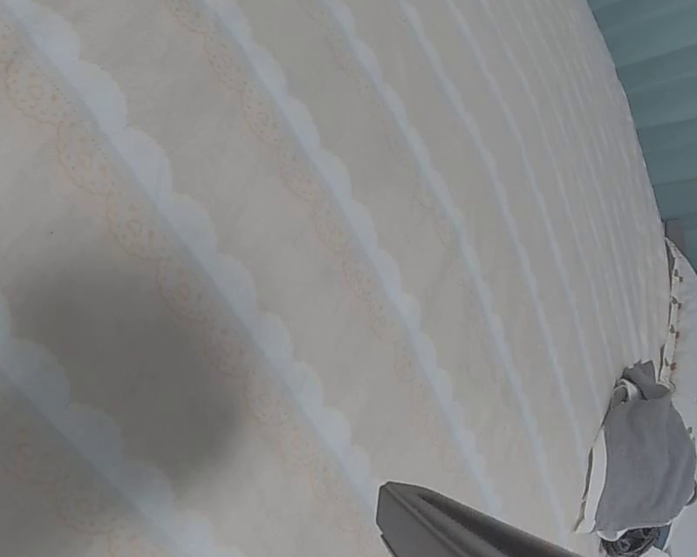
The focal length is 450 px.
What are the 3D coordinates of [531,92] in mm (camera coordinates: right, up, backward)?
(194, 180, -457)

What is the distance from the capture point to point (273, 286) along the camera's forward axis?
0.184 meters

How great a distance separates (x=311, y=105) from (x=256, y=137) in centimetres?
4.1

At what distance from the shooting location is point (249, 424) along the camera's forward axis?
172 mm

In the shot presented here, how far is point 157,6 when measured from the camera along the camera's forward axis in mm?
152

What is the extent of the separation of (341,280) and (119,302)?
0.350 feet

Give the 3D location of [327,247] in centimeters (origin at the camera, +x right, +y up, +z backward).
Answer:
(-0.9, 1.4, -20.9)

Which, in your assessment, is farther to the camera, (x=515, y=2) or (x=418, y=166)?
(x=515, y=2)

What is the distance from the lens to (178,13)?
15.9cm

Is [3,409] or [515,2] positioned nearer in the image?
[3,409]

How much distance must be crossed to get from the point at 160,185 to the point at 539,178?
1.248 ft

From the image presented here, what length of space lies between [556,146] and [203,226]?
45.2 centimetres

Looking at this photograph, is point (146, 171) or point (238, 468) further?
point (238, 468)

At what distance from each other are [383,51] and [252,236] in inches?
6.11

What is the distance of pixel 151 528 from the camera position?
0.137 meters

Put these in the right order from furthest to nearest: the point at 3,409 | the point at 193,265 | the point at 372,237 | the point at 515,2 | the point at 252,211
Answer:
the point at 515,2 → the point at 372,237 → the point at 252,211 → the point at 193,265 → the point at 3,409

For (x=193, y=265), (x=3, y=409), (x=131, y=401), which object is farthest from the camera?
(x=193, y=265)

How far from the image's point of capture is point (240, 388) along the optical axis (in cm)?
16.9

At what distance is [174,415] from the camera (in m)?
0.147

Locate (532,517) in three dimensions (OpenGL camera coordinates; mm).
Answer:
(183, -213, -408)

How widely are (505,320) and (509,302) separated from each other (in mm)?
15

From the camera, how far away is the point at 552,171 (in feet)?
1.546

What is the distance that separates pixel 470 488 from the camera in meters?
0.310
